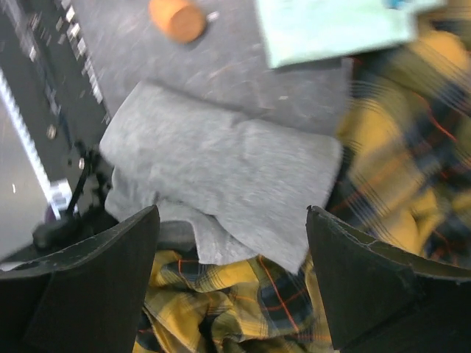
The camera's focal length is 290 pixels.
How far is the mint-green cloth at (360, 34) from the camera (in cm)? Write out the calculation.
Physical size ≈ 13.9 cm
Endpoints: (262, 34), (416, 34)
Size in pixels = 416 - 262 = 154 px
Distance from the camera = focal length × physical size / size in pixels = 290 × 13.9 / 154 = 26.2 cm
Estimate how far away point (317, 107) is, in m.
0.31
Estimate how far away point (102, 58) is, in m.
0.33
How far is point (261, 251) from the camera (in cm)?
28.3
